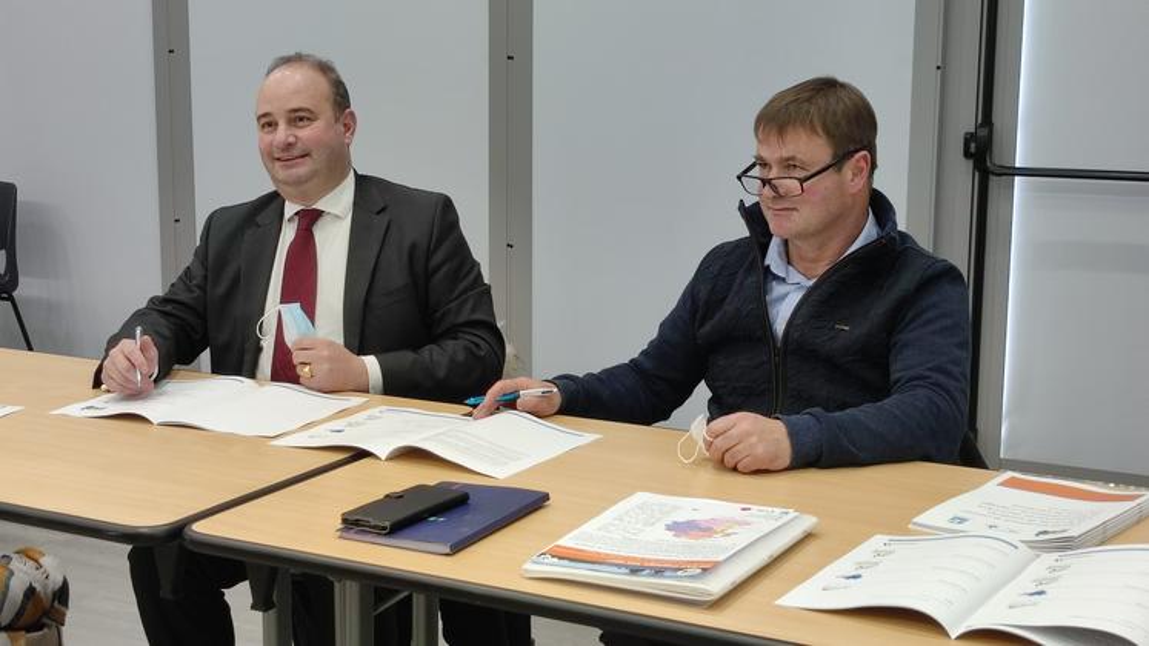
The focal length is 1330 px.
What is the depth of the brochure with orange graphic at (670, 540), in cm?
151.8
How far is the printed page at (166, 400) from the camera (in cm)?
237.9
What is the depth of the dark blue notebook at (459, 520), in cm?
163.4
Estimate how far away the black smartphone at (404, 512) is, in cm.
165.7
